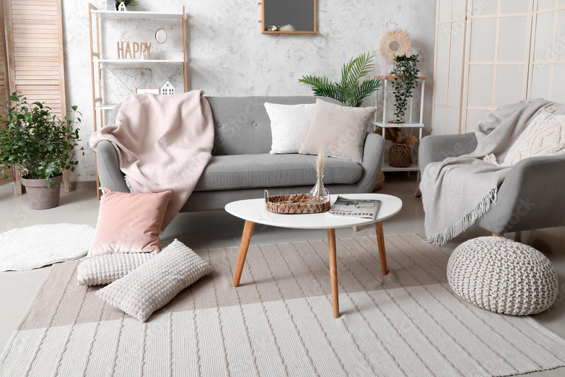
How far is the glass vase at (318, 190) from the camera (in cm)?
217.0
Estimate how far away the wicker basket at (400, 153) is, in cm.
425.0
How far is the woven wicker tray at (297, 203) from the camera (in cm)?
205.1
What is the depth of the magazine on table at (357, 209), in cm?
210.5
